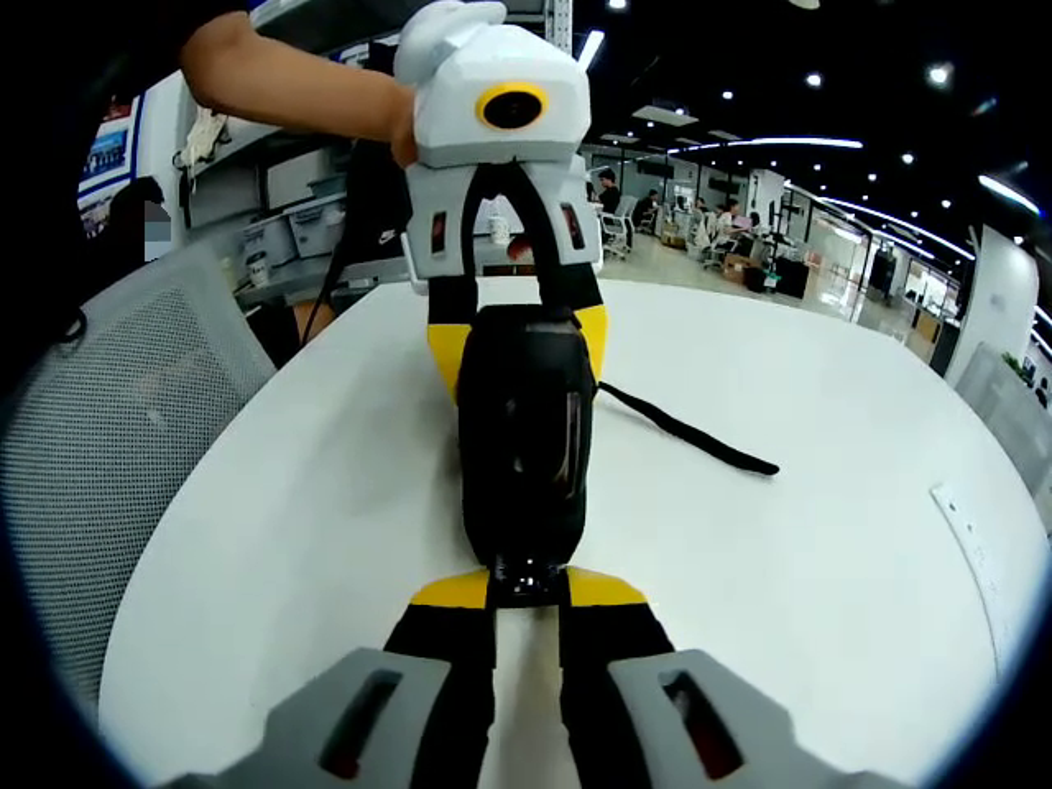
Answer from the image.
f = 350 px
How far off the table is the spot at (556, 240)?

10.4 cm

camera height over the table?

12.8 cm

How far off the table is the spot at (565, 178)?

13.6 cm

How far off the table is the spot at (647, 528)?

0.0 cm

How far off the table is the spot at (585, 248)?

10.1 cm

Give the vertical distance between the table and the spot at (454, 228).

11.2 cm

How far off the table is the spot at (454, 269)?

9.3 cm

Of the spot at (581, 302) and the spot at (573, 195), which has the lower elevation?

the spot at (581, 302)

